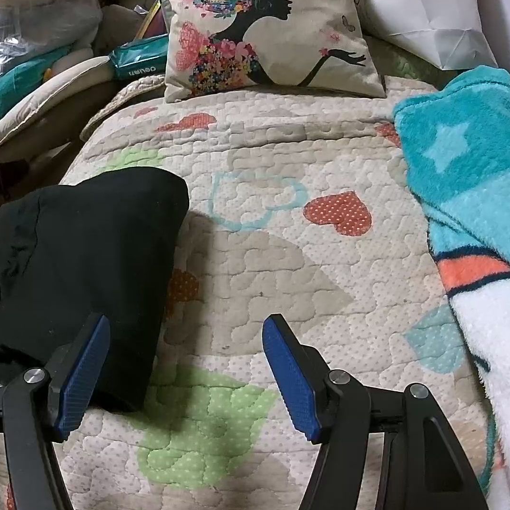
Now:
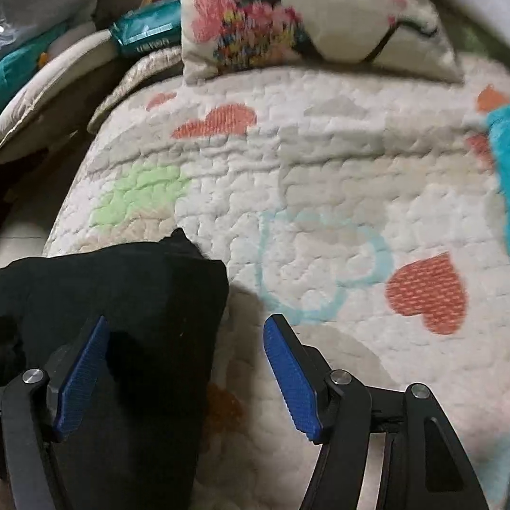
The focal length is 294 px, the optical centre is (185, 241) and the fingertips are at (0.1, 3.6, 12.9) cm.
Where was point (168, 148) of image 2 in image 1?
[150, 139]
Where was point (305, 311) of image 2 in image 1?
[243, 223]
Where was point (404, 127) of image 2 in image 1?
[323, 120]
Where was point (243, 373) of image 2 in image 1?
[199, 260]
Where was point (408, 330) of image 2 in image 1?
[322, 233]
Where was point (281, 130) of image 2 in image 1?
[232, 126]
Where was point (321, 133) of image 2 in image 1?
[261, 126]
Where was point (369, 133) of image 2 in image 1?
[295, 124]
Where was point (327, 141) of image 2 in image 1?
[265, 131]
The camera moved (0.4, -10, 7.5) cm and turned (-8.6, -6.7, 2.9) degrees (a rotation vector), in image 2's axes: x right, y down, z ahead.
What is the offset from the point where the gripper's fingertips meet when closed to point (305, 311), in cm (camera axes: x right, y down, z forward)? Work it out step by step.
Match in image 1: (243, 223)
Lens distortion: significant, but it mostly cancels in the depth
With the camera's turn undone = (243, 223) rotated by (8.6, 6.7, -2.9) degrees = (279, 173)
Disparity in y = 173 - 311 = -138 px
Pixels from centre = 173 - 241 = -68 px
Depth = (focal length × move down - pixels from centre × move ahead) / disparity = (294 × (-10) - (-68) × 7.5) / (-138) = (-2940 - (-510)) / (-138) = -2430 / (-138) = 17.6 cm
Right of the camera ≈ 7.8 cm
Down from the camera ≈ 4.6 cm
Offset = (right, down, depth) - fingertips = (7.8, 4.6, 17.6) - (0.1, 3.6, 12.9) = (7.7, 1.0, 4.7) cm
Would closing now pinch that exact spot? no
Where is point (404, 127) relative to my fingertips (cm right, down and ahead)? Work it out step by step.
Match in image 1: (323, 120)
Lens distortion: significant, but it mostly cancels in the depth
With the camera's turn undone = (323, 120) rotated by (8.6, 6.7, -2.9) degrees = (373, 45)
Disparity in y = 45 - 127 = -82 px
Pixels from centre = 45 - 241 = -196 px
Depth = (focal length × move down - pixels from centre × move ahead) / disparity = (294 × (-10) - (-196) × 7.5) / (-82) = (-2940 - (-1470)) / (-82) = -1470 / (-82) = 17.9 cm
Right of the camera ≈ 18.1 cm
Down from the camera ≈ -9.4 cm
Offset = (right, down, depth) - fingertips = (18.1, -9.4, 17.9) - (0.1, 3.6, 12.9) = (18.0, -13.0, 5.0) cm
Would closing now pinch that exact spot? no
